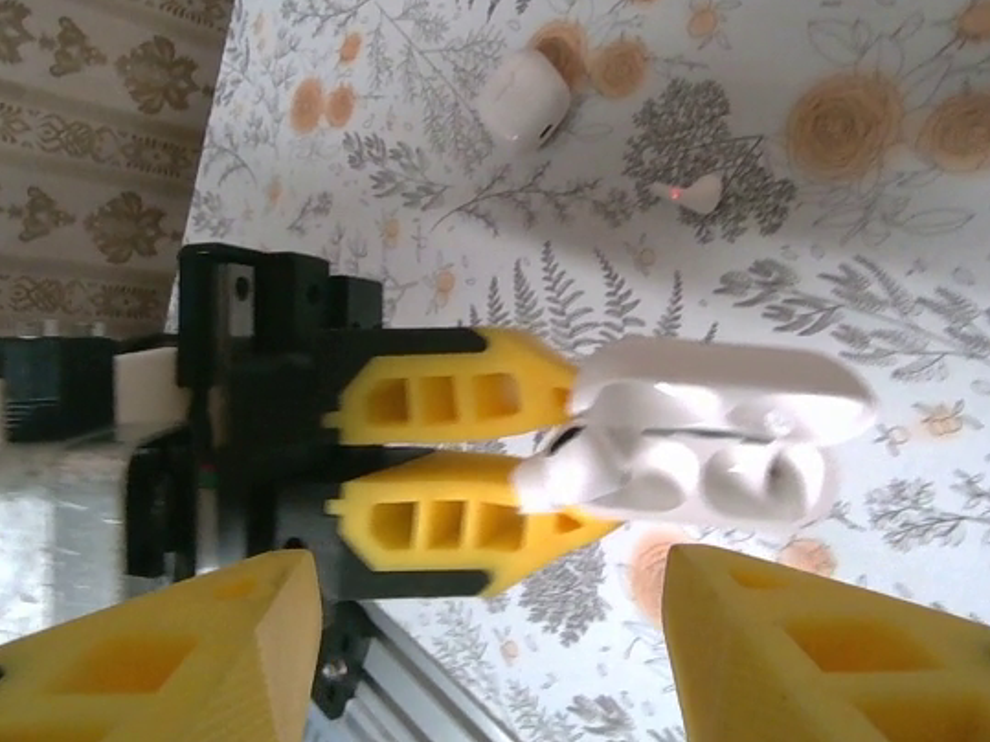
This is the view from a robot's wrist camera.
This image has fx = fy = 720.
pixel of the charging case = <715, 454>
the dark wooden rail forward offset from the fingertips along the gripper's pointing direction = not in this picture
